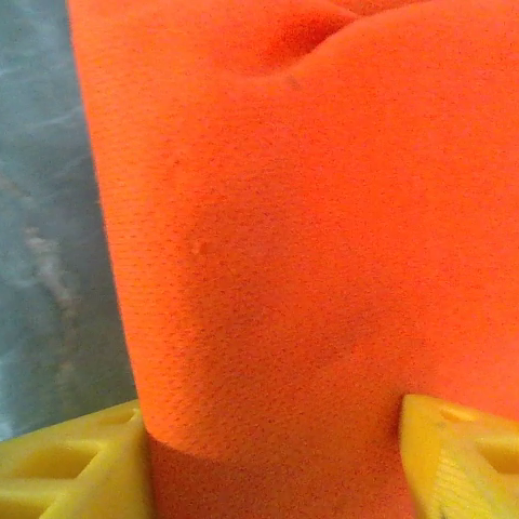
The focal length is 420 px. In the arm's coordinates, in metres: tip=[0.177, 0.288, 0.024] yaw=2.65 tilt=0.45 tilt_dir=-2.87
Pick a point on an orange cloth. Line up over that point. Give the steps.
Orange cloth: pixel (363, 199)
Going straight down, the gripper lands at: (287, 415)
Error right in the picture ≈ 0.016 m
Error up in the picture ≈ 0.047 m
Picture right, in the arm's axes = (cos(yaw), sin(yaw)) = (cos(2.65), sin(2.65)) = (-0.882, 0.472)
Picture up, in the arm's axes = (-sin(yaw), cos(yaw)) = (-0.472, -0.882)
Move = error right × picture right + error up × picture up = 0.016 × (-0.882, 0.472) + 0.047 × (-0.472, -0.882) = (-0.036, -0.034) m
Target = tip + move = (0.177, 0.288) + (-0.036, -0.034) = (0.141, 0.254) m
Length of the move = √((-0.036)² + (-0.034)²) = 0.050 m
Lined up before the move (within 0.02 m)? 0.050 ≥ 0.02, so no
